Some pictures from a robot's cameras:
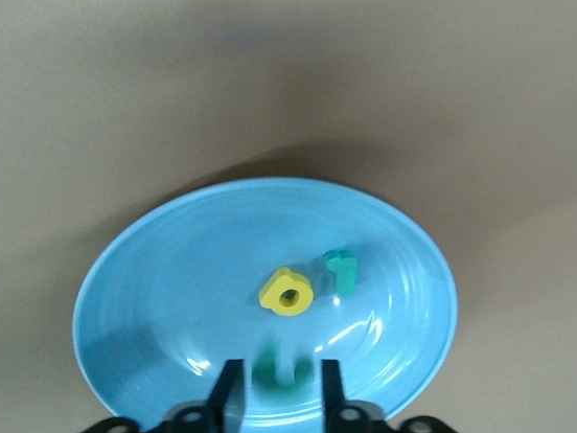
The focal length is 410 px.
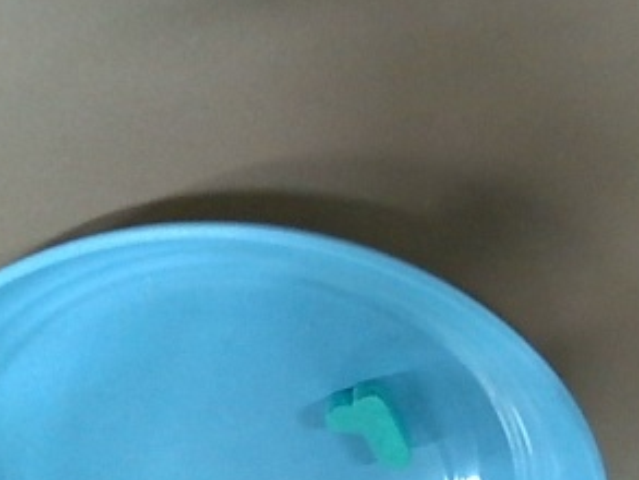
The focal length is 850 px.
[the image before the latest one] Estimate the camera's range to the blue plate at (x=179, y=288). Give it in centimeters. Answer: 21.1
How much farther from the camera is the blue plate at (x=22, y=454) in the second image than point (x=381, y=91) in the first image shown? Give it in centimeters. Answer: 5.2
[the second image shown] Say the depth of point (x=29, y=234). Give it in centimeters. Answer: 21.2
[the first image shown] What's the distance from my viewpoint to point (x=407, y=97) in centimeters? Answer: 18.2
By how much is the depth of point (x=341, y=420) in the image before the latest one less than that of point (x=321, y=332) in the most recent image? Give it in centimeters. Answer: 10.2
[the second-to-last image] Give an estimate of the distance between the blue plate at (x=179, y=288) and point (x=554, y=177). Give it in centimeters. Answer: 20.6
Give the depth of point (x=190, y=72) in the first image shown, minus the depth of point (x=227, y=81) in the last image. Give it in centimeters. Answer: -2.7
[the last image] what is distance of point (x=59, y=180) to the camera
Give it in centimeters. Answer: 20.6
